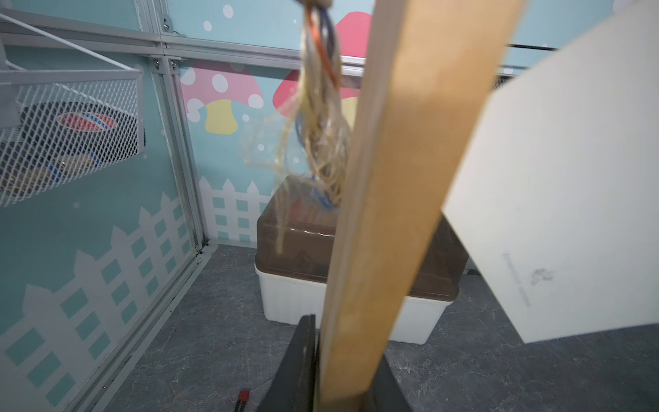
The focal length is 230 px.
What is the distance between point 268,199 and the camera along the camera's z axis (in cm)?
57.3

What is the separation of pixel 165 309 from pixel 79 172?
35.9 centimetres

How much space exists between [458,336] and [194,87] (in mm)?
702

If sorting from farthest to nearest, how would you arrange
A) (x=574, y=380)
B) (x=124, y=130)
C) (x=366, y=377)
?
1. (x=574, y=380)
2. (x=124, y=130)
3. (x=366, y=377)

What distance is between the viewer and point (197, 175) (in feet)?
1.792

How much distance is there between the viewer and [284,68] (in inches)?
17.46

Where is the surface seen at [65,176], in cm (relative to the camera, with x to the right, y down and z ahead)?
(-21.5, -1.8, 18.4)

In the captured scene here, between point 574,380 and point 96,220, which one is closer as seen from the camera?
point 96,220

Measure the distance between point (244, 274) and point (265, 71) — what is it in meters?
0.403

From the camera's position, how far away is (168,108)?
1.489 ft

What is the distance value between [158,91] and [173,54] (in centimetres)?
7.3

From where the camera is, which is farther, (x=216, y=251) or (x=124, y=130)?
(x=216, y=251)

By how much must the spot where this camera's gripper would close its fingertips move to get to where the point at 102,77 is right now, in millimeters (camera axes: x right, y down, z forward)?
(-191, -145, 95)

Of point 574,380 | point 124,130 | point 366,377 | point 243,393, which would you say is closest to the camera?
point 366,377

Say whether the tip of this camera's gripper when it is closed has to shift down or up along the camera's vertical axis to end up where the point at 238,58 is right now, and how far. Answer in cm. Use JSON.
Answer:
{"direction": "up", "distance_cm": 29.3}

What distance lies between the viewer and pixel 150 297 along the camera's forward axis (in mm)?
485

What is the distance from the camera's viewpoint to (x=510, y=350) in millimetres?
440

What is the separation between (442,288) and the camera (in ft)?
1.123

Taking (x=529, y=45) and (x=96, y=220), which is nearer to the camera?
(x=96, y=220)

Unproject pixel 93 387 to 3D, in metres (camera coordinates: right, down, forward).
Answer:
(-0.370, 0.272, 0.355)

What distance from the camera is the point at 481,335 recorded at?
0.461 m

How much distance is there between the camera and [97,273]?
366 mm

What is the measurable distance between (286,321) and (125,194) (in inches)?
13.88

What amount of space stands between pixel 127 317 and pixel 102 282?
0.098 meters

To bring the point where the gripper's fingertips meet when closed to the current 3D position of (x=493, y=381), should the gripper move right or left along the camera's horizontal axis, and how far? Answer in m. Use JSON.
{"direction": "right", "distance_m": 0.273}

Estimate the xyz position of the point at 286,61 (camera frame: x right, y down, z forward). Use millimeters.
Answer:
(-85, -236, 420)

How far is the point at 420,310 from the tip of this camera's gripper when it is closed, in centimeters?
32.2
